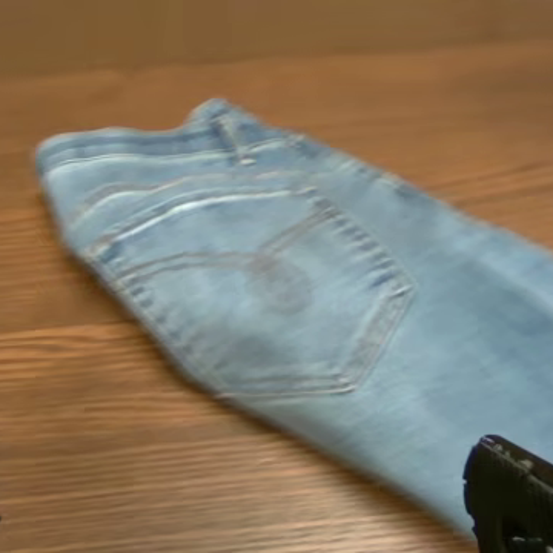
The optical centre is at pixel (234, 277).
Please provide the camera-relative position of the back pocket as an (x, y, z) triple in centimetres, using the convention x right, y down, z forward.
(1.5, 0.4, 23.8)
